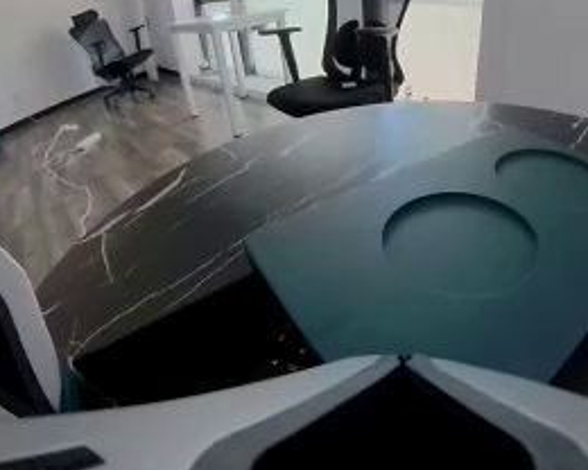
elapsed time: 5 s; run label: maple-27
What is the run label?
maple-27
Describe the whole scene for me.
A dark table with white marble-like veins fills much of the view, with a flat teal panel with round recesses on it. Behind it are black office chairs, a white table and a wood-look floor with a white cable lying on it. Pale gripper parts show along the bottom edge.
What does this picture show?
It shows a close view over a dark veined table holding a teal panel, in a room with office chairs.
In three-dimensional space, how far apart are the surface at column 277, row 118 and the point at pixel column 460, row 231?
About 263 centimetres
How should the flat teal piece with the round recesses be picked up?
Grip it by an outer edge and keep it level.
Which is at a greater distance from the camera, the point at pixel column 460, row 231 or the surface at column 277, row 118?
The surface at column 277, row 118
